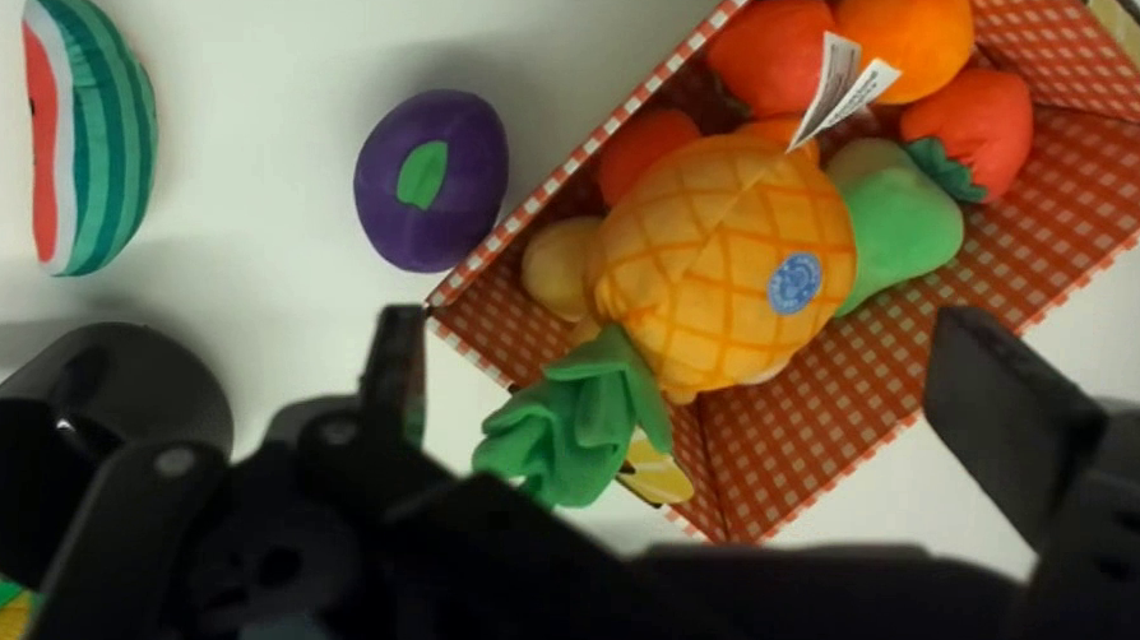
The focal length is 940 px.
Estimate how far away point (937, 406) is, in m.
0.16
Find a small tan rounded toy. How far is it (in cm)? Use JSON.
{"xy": [557, 265], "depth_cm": 40.2}
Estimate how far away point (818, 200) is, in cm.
32.8
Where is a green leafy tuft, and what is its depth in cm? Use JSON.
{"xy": [573, 426], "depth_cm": 31.7}
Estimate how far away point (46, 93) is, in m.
0.40
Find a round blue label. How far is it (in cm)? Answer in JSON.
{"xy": [795, 284], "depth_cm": 32.3}
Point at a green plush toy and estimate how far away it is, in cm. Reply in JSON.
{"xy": [902, 217], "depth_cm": 37.8}
